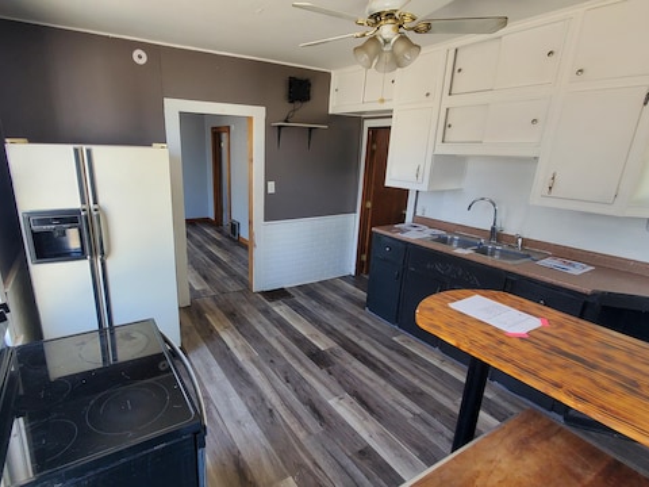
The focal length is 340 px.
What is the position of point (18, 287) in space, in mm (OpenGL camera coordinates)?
(-2167, -311, -2096)

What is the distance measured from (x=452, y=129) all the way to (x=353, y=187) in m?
1.70

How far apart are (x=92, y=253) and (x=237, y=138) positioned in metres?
3.93

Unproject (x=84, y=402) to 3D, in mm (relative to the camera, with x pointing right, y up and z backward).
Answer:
(-788, -521, -1000)

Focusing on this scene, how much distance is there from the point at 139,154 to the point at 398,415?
8.17 ft

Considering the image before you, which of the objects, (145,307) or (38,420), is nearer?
(38,420)

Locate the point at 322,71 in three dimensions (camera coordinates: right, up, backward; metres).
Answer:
(-0.05, 1.94, -3.81)

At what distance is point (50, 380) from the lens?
1065 mm

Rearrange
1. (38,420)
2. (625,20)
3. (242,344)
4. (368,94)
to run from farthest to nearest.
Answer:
(368,94), (242,344), (625,20), (38,420)

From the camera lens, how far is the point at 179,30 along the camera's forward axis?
2473mm

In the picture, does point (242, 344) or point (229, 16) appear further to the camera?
point (242, 344)

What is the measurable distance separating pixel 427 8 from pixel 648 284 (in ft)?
6.97

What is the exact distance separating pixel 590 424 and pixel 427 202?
2.16 m

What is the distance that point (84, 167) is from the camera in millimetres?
1987

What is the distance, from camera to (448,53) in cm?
281

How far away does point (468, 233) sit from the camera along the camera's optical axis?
11.1 ft

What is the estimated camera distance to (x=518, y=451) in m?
1.27

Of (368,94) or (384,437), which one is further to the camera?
(368,94)

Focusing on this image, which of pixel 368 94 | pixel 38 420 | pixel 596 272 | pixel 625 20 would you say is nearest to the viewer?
pixel 38 420

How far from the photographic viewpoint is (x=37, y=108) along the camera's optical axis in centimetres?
234

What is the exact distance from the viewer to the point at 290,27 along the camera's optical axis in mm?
2437

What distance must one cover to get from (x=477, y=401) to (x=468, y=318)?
1.34 ft

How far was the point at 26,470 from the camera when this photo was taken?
0.76 m
